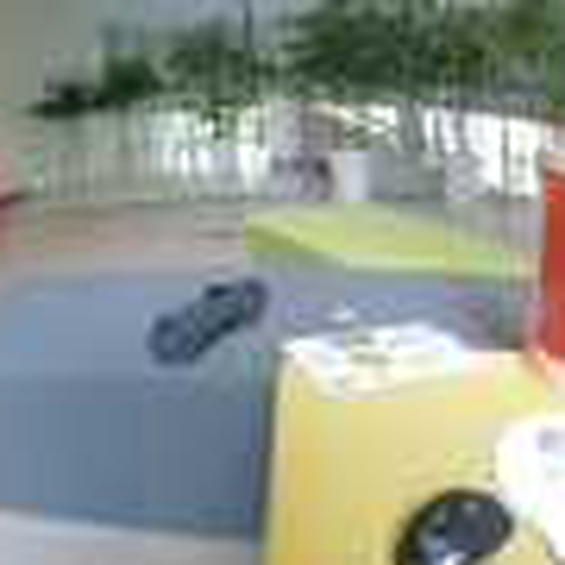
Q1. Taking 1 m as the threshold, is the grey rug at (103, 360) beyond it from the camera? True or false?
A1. False

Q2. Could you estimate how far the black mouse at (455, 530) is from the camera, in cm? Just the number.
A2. 31.4

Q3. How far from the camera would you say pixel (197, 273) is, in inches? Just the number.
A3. 43.5

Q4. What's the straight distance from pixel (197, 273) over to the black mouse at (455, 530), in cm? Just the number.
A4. 85.8

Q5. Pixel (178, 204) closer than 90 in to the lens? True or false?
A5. False

